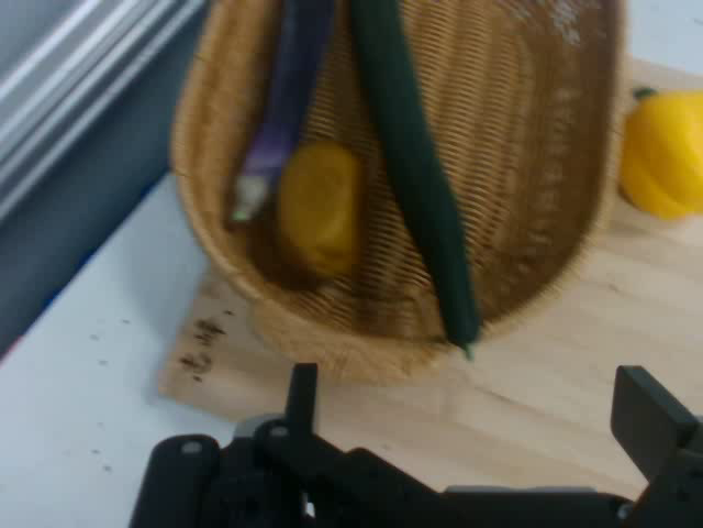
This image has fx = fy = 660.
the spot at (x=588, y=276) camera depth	0.439 m
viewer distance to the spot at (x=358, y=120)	0.475 m
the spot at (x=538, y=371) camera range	0.418 m
